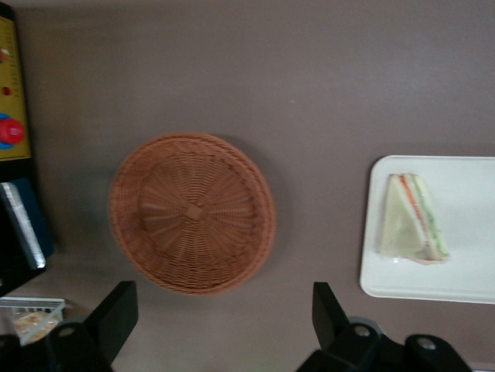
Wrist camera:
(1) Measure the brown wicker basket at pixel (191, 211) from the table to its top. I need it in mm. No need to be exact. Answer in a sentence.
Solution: The brown wicker basket at pixel (191, 211) rises 58 millimetres from the table.
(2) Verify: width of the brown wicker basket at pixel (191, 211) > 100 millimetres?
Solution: yes
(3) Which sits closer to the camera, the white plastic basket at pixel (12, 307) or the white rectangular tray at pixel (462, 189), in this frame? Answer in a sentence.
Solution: Of the white rectangular tray at pixel (462, 189) and the white plastic basket at pixel (12, 307), the one nearer the lens is the white rectangular tray.
